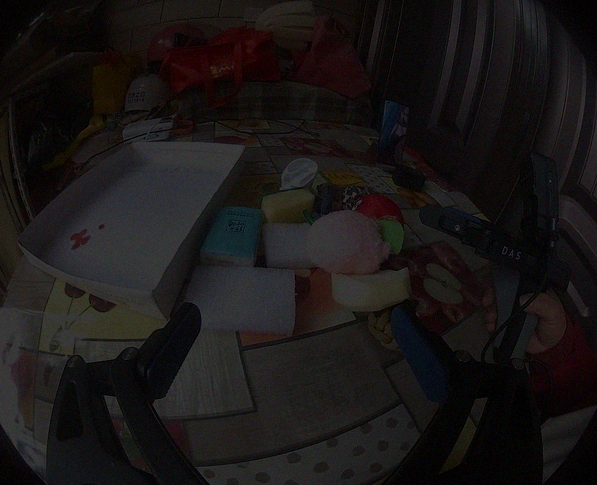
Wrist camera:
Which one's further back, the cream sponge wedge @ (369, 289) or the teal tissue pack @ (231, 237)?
The teal tissue pack is further.

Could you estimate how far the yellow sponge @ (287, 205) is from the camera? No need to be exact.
I'd estimate 24 cm.

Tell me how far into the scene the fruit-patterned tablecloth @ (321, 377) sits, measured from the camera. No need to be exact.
15 cm, roughly.

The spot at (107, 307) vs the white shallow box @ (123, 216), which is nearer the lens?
Closer: the spot at (107, 307)

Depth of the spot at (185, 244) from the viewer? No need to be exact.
It's about 18 cm away.

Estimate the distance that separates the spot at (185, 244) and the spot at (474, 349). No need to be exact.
Just about 31 cm.

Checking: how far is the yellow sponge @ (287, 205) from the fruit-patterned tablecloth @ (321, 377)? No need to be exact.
Looks like 17 cm.

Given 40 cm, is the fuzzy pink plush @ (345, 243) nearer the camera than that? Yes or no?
Yes.

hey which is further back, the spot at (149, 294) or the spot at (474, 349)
The spot at (474, 349), it's more distant.

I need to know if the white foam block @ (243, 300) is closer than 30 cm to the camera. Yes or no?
Yes.

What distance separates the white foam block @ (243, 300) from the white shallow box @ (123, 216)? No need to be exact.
Roughly 21 cm.

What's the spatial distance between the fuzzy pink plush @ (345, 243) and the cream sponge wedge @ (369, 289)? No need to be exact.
About 4 cm.

